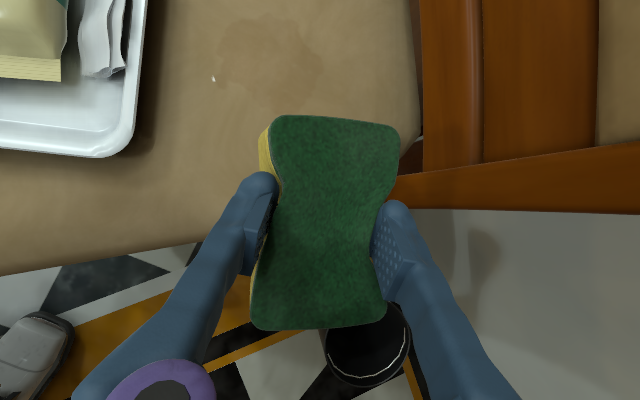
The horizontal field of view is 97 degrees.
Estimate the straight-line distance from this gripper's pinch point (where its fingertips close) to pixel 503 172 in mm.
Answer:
96

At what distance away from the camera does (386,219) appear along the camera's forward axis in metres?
0.12

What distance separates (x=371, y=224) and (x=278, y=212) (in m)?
0.04

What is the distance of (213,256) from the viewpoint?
0.08m

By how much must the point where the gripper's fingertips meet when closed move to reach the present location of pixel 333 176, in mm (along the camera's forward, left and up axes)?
(-8, -4, 17)

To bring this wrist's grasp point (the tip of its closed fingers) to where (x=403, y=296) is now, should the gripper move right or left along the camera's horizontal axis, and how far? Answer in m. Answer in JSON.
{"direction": "right", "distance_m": 0.028}

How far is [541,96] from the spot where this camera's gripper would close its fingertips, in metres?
0.12

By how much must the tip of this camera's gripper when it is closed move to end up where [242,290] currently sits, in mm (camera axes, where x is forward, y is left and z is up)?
(518, 180, -200)

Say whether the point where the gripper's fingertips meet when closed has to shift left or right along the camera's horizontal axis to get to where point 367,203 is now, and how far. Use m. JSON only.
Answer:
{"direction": "right", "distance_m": 0.020}

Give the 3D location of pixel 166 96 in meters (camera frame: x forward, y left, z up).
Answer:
(0.215, 0.116, 0.078)

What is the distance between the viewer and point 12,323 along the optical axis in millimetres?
576

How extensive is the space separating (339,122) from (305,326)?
0.09 metres

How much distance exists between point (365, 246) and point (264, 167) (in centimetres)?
6.0

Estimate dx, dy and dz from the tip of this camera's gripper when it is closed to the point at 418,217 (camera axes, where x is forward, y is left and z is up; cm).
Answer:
(38.7, -17.8, -2.5)

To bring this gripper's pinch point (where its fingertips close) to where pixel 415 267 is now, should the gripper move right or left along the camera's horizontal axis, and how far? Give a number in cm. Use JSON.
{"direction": "right", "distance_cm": 3.2}

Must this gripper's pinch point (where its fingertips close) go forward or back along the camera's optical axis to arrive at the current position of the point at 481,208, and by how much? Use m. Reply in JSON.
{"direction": "forward", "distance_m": 0.029}

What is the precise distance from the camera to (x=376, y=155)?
0.437ft

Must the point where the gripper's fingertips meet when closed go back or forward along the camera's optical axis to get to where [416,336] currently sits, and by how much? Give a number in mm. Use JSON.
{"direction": "back", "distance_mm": 44}

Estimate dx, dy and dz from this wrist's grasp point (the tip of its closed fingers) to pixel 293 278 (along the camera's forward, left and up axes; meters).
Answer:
(-0.011, 0.014, -0.027)

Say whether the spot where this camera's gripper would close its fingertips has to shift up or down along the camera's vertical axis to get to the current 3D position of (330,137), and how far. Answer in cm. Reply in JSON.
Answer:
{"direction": "up", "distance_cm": 3.5}
